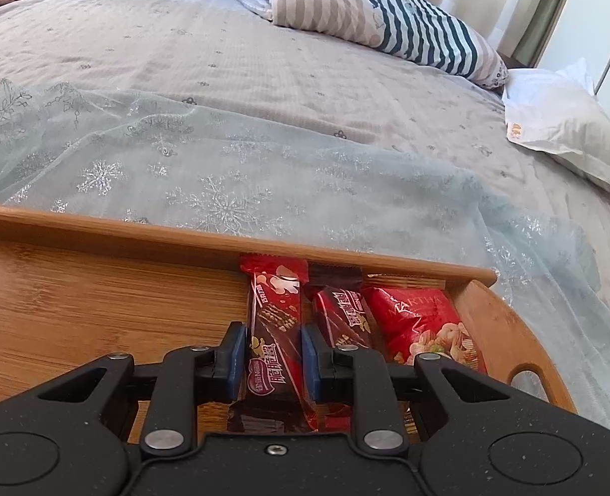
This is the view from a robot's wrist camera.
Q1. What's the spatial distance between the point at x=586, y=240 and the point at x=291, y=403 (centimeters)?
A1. 36.4 centimeters.

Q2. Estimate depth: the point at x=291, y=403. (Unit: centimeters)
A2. 14.5 centimeters.

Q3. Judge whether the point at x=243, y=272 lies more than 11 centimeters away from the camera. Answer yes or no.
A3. Yes.

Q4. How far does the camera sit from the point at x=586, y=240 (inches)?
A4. 12.7 inches.

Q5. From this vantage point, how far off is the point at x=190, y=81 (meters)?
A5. 0.389 meters.

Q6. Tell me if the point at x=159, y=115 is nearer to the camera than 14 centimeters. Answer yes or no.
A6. No.

